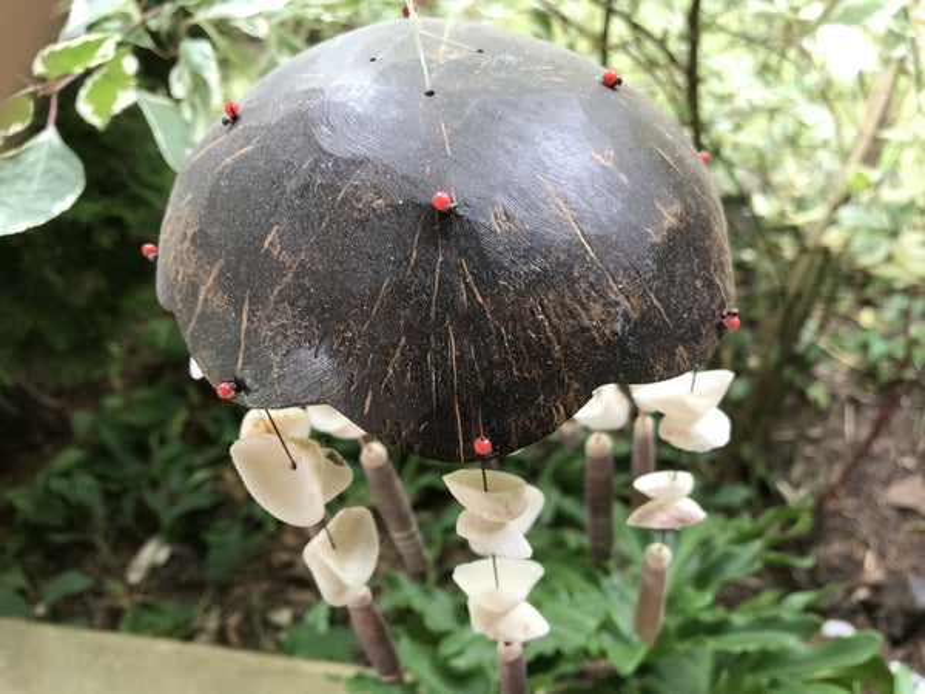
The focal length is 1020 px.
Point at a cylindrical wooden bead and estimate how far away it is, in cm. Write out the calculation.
Location: (393, 506)
Opposite edges: (367, 441), (421, 574)
Size in the image = sqrt((421 - 367)**2 + (574 - 441)**2) = 144 px
Real size ~ 4.2 cm
Depth = focal length * real size / size in the image = 1020 * 4.2 / 144 = 29.8 cm
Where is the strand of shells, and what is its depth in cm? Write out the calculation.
Location: (302, 503)
Opposite edges: (259, 411), (401, 679)
Size in the image = sqrt((401 - 259)**2 + (679 - 411)**2) = 303 px
Real size ~ 7.4 cm
Depth = focal length * real size / size in the image = 1020 * 7.4 / 303 = 24.9 cm
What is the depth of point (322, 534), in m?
0.253
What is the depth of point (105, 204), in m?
0.434
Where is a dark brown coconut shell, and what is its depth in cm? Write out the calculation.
Location: (435, 284)
Opposite edges: (162, 233), (726, 247)
Size in the image = sqrt((726 - 162)**2 + (247 - 233)**2) = 564 px
Real size ~ 11.3 cm
Depth = focal length * real size / size in the image = 1020 * 11.3 / 564 = 20.4 cm
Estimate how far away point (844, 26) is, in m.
0.248
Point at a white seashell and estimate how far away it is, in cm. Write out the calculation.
Location: (287, 480)
Opposite edges: (232, 451), (335, 495)
Size in the image = sqrt((335 - 232)**2 + (495 - 451)**2) = 112 px
Real size ~ 2.6 cm
Depth = focal length * real size / size in the image = 1020 * 2.6 / 112 = 23.7 cm
